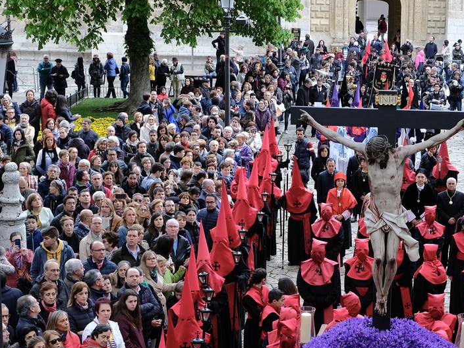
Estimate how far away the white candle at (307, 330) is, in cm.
1101.6
